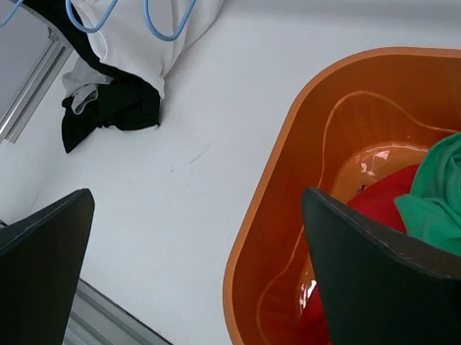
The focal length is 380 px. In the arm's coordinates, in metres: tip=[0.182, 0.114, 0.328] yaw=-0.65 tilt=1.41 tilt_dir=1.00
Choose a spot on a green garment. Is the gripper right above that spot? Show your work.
Green garment: pixel (456, 209)
Where the gripper would land: (337, 301)
Error right in the picture ≈ 0.111 m
Error up in the picture ≈ 0.036 m
Picture right, in the arm's axes = (cos(yaw), sin(yaw)) = (cos(-0.65), sin(-0.65)) = (0.796, -0.605)
Picture up, in the arm's axes = (-sin(yaw), cos(yaw)) = (0.605, 0.796)
Move = error right × picture right + error up × picture up = 0.111 × (0.796, -0.605) + 0.036 × (0.605, 0.796) = (0.110, -0.038) m
New position = tip + move = (0.182, 0.114) + (0.110, -0.038) = (0.292, 0.076) m
Length of the move = √(0.110² + (-0.038)²) = 0.116 m
Lined up (within 0.02 m)? 0.116 ≥ 0.02, so no
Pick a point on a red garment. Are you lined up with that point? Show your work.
Red garment: pixel (373, 202)
Where the gripper would land: (337, 301)
Error right in the picture ≈ 0.058 m
Error up in the picture ≈ 0.073 m
Picture right, in the arm's axes = (cos(yaw), sin(yaw)) = (cos(-0.65), sin(-0.65)) = (0.796, -0.605)
Picture up, in the arm's axes = (-sin(yaw), cos(yaw)) = (0.605, 0.796)
Move = error right × picture right + error up × picture up = 0.058 × (0.796, -0.605) + 0.073 × (0.605, 0.796) = (0.090, 0.023) m
New position = tip + move = (0.182, 0.114) + (0.090, 0.023) = (0.272, 0.137) m
Length of the move = √(0.090² + 0.023²) = 0.093 m
Lined up (within 0.02 m)? 0.093 ≥ 0.02, so no
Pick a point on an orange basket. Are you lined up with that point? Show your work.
Orange basket: pixel (367, 119)
Where the gripper would land: (337, 301)
Error right in the picture ≈ 0.070 m
Error up in the picture ≈ 0.154 m
Picture right, in the arm's axes = (cos(yaw), sin(yaw)) = (cos(-0.65), sin(-0.65)) = (0.796, -0.605)
Picture up, in the arm's axes = (-sin(yaw), cos(yaw)) = (0.605, 0.796)
Move = error right × picture right + error up × picture up = 0.070 × (0.796, -0.605) + 0.154 × (0.605, 0.796) = (0.149, 0.080) m
New position = tip + move = (0.182, 0.114) + (0.149, 0.080) = (0.331, 0.194) m
Length of the move = √(0.149² + 0.080²) = 0.169 m
Lined up (within 0.02 m)? 0.169 ≥ 0.02, so no
